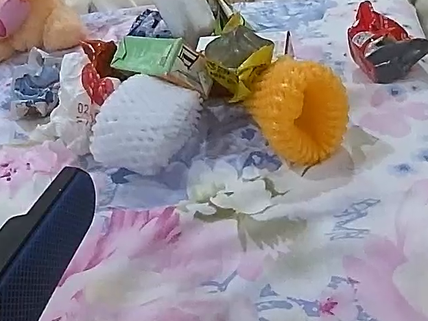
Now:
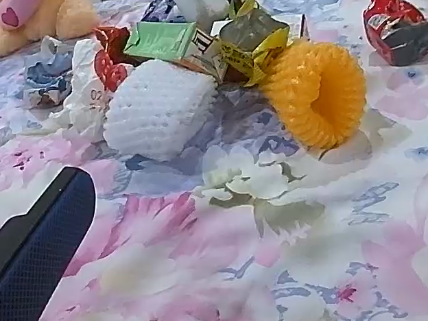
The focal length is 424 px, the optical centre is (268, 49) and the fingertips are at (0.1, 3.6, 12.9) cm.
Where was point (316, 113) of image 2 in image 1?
[299, 130]
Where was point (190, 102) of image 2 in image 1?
[175, 117]
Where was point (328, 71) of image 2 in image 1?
[312, 89]
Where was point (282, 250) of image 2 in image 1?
[265, 264]
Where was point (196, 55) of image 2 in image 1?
[182, 70]
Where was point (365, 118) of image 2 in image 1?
[348, 135]
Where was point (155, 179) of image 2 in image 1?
[140, 193]
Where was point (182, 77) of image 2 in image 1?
[167, 92]
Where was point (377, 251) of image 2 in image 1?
[358, 265]
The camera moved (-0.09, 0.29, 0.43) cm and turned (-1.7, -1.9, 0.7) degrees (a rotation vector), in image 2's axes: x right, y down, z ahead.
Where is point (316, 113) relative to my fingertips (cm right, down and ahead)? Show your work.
Same point in image 1: (299, 130)
Lens distortion: small
With the camera's turn undone = (299, 130) rotated by (1.7, 1.9, -0.7) degrees = (314, 117)
Shift in y = 117 - 113 = 4 px, too small to triangulate
Depth by eye ≈ 25.1 cm
Right of the camera = (x - centre x) × depth / focal length = (316 - 268) × 25.1 / 424 = 2.8 cm
Down from the camera = (y - centre y) × depth / focal length = (113 - 49) × 25.1 / 424 = 3.8 cm
From the fingertips = (right, down, depth) - fingertips = (2.8, 3.8, 25.1) - (0.1, 3.6, 12.9) = (2.7, 0.2, 12.2) cm
Between the fingers? no
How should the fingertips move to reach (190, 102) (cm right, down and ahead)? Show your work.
Same point in image 1: (175, 117)
Lens distortion: small
With the camera's turn undone = (175, 117) rotated by (1.7, 1.9, -0.7) degrees = (191, 105)
Shift in y = 105 - 102 = 3 px, too small to triangulate
Depth by eye ≈ 27.2 cm
Right of the camera = (x - centre x) × depth / focal length = (190 - 268) × 27.2 / 424 = -5.0 cm
Down from the camera = (y - centre y) × depth / focal length = (102 - 49) × 27.2 / 424 = 3.4 cm
From the fingertips = (right, down, depth) - fingertips = (-5.0, 3.4, 27.2) - (0.1, 3.6, 12.9) = (-5.1, -0.2, 14.3) cm
Between the fingers? no
